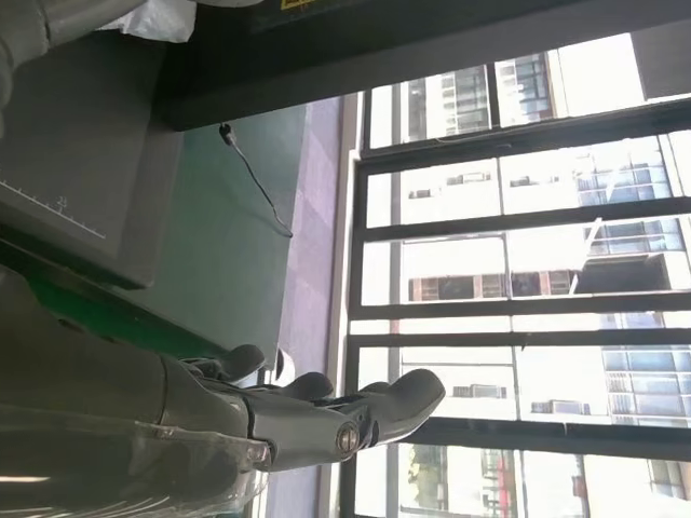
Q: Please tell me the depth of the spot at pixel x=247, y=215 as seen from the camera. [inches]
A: Approximately 21.5 in.
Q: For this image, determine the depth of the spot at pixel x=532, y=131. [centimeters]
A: Approximately 243.5 cm.
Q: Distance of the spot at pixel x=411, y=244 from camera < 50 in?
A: No.
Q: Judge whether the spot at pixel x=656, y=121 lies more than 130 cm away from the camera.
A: Yes.
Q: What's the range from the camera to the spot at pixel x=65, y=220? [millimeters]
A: Approximately 280 mm.
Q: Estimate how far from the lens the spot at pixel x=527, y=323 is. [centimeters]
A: Approximately 250.2 cm.
